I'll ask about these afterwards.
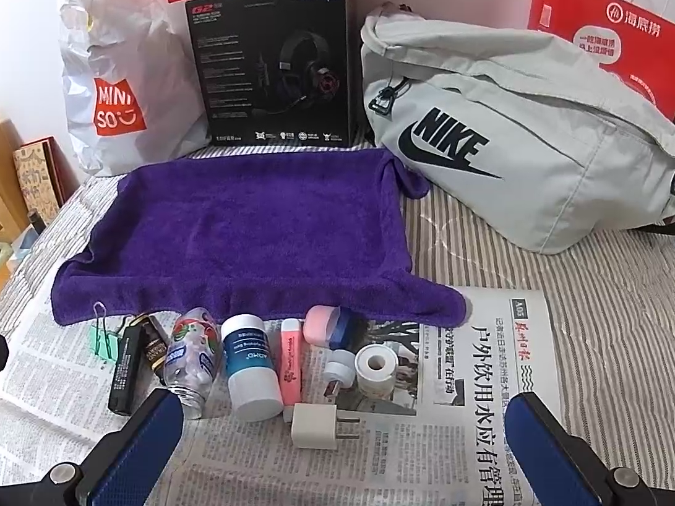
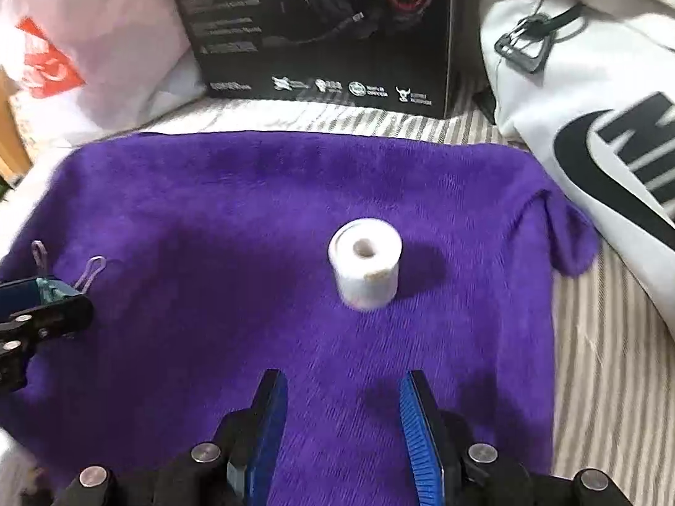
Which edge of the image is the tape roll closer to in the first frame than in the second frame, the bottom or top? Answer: bottom
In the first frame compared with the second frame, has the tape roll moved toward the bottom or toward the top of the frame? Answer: toward the bottom
